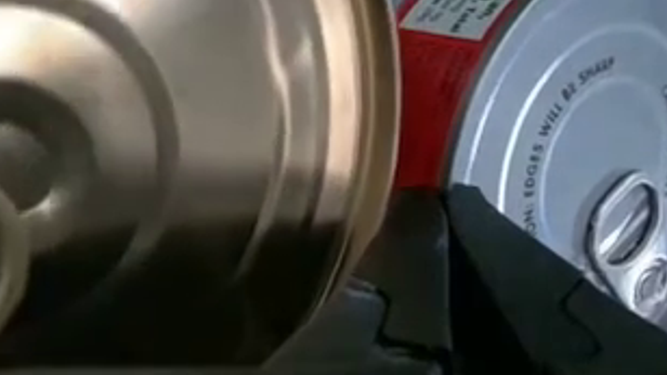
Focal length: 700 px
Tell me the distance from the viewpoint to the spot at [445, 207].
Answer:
The camera is 97 mm from the spot at [445, 207].
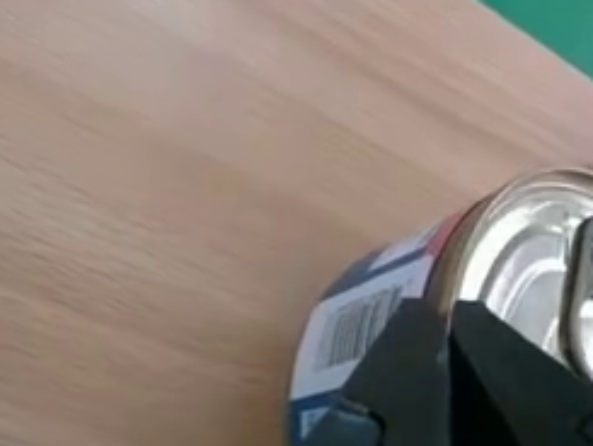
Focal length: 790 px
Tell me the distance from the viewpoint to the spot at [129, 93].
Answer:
The camera is 173 mm from the spot at [129, 93].
